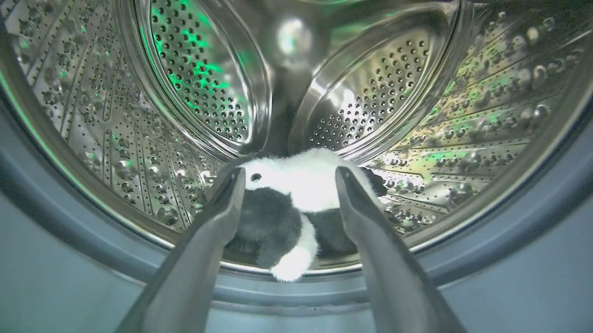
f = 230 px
Q: I want to know how far the grey gasket at pixel (56, 231) is from the camera. Answer in cm. Roughly is fine.
A: roughly 12 centimeters
Q: Between the spot at (532, 223) and the spot at (326, 296), which is nearer the lens?
A: the spot at (532, 223)
Q: What's the distance from my viewpoint to the spot at (496, 212), in cm? Roughly is fine.
A: roughly 14 centimeters
